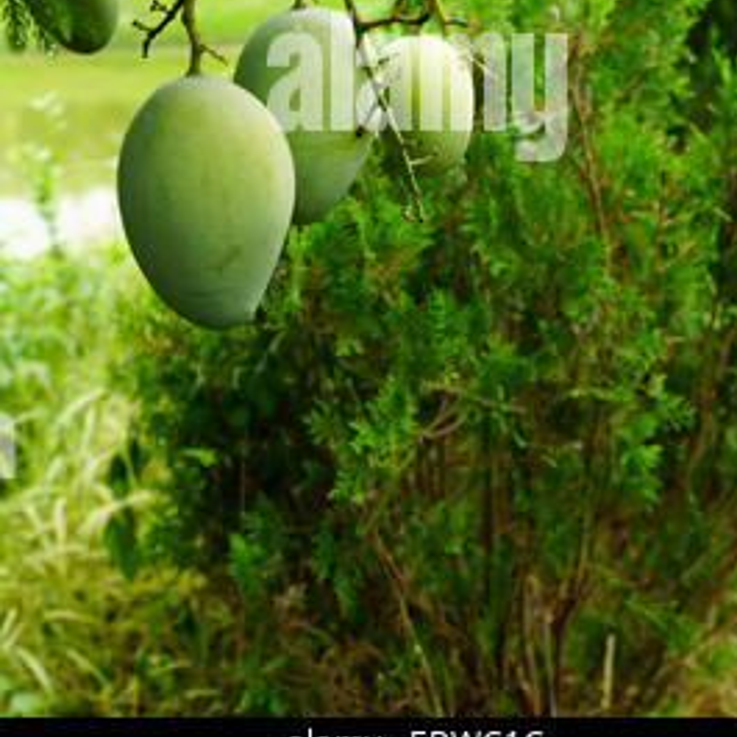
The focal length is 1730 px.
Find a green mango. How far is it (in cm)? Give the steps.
Position in the image: (207, 198)
Endpoints: (196, 76), (218, 326)
Size in the image = √((218 - 196)² + (326 - 76)²) = 251 px
Physical size ≈ 12.4 cm
Distance = focal length · physical size / size in the image = 1730 · 12.4 / 251 = 85.5 cm
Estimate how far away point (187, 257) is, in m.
0.850
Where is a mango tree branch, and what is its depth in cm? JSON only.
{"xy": [360, 37], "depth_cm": 96.5}
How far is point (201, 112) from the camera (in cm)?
85.7
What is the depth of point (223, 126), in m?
0.852
